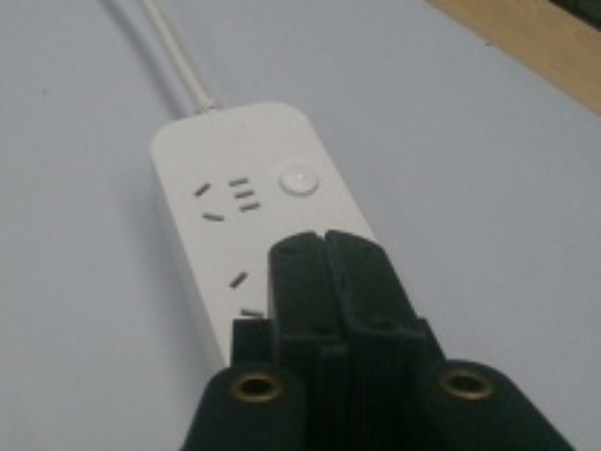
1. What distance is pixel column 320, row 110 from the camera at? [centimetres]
30.5 cm
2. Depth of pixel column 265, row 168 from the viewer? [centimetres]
23.7 cm
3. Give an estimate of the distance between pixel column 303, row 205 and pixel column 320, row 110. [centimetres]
9.0 cm
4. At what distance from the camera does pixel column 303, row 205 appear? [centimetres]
23.0 cm
